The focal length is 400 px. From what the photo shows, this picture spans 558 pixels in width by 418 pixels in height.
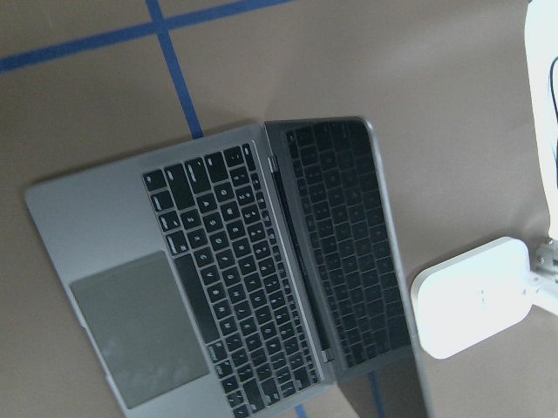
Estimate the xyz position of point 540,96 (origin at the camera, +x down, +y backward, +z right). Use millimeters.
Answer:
(-138, -485, 314)

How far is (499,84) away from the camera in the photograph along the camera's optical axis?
0.47 m

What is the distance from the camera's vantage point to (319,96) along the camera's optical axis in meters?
0.40

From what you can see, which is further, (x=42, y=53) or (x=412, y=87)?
(x=412, y=87)

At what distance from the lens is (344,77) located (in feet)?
1.32

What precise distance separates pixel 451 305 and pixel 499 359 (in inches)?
5.48

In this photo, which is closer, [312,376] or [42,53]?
[42,53]

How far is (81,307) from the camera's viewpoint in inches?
13.90

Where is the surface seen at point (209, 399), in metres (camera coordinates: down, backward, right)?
(0.187, -0.401, -0.069)

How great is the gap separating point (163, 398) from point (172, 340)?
5.9 centimetres

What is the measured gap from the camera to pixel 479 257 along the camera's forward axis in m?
0.48

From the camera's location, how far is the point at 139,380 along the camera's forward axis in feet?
1.24

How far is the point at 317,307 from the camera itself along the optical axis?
0.40 metres

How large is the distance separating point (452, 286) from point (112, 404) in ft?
1.25

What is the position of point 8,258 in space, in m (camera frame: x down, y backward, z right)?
(0.039, -0.331, -0.222)

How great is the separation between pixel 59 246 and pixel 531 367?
61.0cm

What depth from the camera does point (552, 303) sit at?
495mm

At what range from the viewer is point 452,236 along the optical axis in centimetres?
47.7

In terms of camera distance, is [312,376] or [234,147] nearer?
[234,147]

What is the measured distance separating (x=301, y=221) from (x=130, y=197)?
0.16m

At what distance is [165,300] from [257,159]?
0.16 meters

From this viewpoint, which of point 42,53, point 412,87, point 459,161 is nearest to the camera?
point 42,53

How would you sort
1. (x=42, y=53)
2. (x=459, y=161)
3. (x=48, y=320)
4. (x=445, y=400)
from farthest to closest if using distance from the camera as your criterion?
(x=445, y=400) > (x=459, y=161) > (x=48, y=320) > (x=42, y=53)
